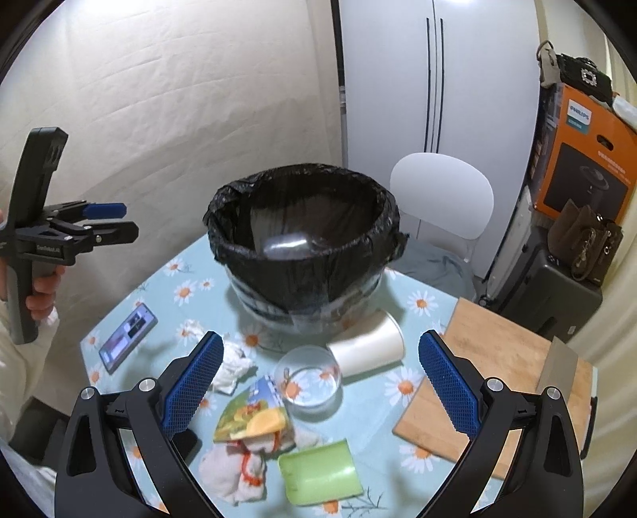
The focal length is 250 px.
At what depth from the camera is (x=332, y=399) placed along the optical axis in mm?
294

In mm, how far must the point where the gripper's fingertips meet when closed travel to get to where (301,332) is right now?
208

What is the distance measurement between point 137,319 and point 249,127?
578 millimetres

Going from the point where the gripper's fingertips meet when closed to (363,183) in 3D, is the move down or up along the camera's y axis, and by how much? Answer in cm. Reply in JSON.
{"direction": "up", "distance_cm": 16.0}

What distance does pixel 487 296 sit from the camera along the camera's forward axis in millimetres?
1127

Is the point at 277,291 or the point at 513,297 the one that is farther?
the point at 513,297

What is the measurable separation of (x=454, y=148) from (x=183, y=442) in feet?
4.451

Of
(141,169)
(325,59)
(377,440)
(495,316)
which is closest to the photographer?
(377,440)

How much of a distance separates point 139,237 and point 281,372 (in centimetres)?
47.1

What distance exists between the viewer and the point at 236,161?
62.7cm

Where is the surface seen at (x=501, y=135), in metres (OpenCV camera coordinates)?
(0.822, -0.580, 0.745)

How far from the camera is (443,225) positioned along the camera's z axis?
0.835m

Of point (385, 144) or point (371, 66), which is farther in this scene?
point (385, 144)

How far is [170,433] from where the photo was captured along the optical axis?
54mm

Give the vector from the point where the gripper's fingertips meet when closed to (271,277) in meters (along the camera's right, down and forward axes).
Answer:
(-0.047, -0.024, 0.112)

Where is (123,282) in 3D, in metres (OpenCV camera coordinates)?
(-0.483, 0.042, 0.466)

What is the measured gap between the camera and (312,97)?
2.459 ft

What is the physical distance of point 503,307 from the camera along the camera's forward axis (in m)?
0.846

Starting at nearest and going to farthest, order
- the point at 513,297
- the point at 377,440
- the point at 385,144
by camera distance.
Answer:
1. the point at 377,440
2. the point at 513,297
3. the point at 385,144

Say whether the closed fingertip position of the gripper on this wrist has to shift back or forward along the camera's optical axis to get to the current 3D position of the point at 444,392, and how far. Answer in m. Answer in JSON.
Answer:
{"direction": "back", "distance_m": 0.051}

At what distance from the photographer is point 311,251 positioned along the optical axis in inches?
17.58

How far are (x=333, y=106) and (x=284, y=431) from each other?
1.275m

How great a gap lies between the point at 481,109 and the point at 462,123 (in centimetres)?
12.7

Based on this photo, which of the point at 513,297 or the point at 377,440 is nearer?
the point at 377,440

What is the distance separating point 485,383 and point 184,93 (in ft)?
2.288

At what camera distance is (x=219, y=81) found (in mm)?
478

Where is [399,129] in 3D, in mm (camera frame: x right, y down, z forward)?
(413, -687, 1054)
